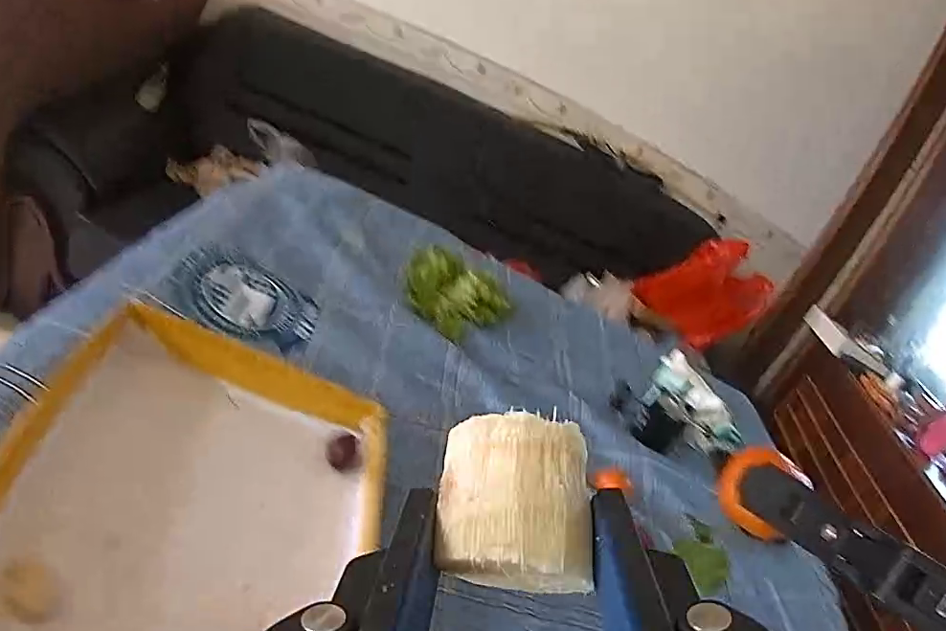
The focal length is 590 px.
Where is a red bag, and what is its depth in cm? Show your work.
Position in the image: (702, 292)
Edge pixels: (687, 257), (729, 336)
Size in the image = sqrt((729 - 687)**2 + (336 - 257)**2) = 89 px
Physical size ~ 23.3 cm
Distance from the camera = focal length * physical size / size in the image = 590 * 23.3 / 89 = 154.5 cm
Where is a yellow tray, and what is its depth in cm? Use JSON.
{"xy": [106, 543], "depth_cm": 26.7}
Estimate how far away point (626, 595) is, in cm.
8.3
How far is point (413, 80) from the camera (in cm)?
157.6
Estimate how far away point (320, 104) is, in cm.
151.5
